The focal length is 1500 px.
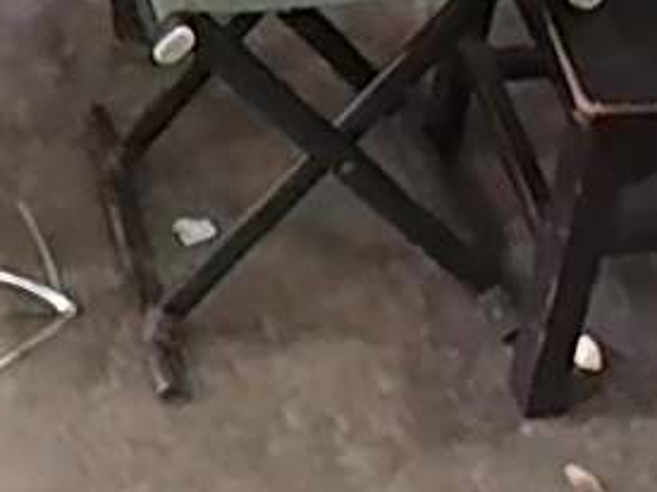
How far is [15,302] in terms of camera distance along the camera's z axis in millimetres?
1139

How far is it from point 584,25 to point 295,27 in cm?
37.8

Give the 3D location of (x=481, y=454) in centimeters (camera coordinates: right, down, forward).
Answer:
(10.8, 14.8, 107.5)

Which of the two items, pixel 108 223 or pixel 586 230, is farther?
pixel 108 223

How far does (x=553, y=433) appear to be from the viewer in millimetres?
1081

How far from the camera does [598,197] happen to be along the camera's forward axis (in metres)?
0.937

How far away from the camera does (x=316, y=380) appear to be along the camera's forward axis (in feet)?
3.635

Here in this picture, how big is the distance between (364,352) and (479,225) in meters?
0.176

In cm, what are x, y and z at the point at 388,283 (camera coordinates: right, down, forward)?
(4.6, 2.9, 117.5)

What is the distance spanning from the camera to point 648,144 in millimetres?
1270

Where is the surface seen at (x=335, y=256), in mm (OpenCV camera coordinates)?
(5, 8, 1192)

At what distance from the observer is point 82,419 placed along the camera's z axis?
1.078 metres

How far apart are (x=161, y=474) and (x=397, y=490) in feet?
0.543

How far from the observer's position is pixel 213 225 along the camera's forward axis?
1202 millimetres

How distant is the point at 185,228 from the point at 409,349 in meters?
0.212

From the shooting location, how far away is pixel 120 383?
3.619 ft

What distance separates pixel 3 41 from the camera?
1.376 metres

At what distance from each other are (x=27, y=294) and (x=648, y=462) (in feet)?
1.567

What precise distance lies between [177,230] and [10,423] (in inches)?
8.85

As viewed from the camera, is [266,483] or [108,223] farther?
[108,223]
